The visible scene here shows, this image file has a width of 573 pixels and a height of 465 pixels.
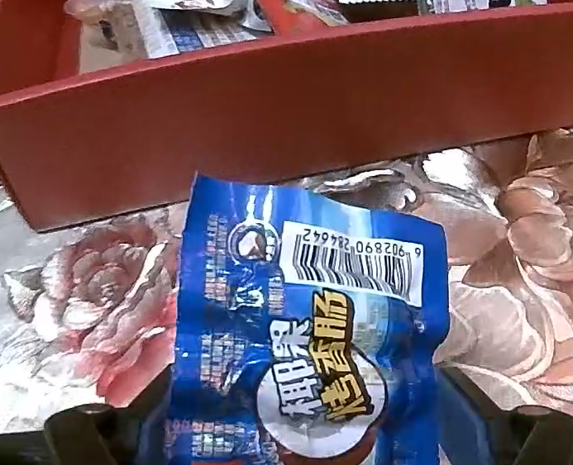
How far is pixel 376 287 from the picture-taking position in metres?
0.133

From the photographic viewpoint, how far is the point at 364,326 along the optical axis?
129mm

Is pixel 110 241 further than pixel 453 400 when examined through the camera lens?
Yes

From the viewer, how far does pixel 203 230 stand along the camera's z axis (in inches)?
4.84

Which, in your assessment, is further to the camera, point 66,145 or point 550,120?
point 550,120

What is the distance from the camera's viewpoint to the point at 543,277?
211 mm

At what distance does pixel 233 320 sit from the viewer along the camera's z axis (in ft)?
0.394

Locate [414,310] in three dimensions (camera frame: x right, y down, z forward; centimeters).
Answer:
(2.9, 1.8, 13.6)

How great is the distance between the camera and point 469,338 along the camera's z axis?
198 millimetres

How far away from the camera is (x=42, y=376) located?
0.196 meters

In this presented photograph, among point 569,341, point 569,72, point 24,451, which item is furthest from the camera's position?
point 569,72

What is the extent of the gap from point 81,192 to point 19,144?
0.107ft

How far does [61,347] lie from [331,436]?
0.392ft

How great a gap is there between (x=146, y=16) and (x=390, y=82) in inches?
4.18

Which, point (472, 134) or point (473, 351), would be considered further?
point (472, 134)

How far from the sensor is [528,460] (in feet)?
0.262

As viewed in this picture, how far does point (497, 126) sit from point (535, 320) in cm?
8.3

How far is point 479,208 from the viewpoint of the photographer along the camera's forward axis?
22.8 centimetres

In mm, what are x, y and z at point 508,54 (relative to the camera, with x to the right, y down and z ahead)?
(80, -65, 207)

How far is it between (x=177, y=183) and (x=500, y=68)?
0.127m

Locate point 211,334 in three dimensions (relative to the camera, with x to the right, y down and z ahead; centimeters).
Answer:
(-1.5, 2.0, 11.9)

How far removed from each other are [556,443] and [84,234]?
190mm

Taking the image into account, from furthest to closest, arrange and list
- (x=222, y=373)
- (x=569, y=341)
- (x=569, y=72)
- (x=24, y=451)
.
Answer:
(x=569, y=72) → (x=569, y=341) → (x=222, y=373) → (x=24, y=451)
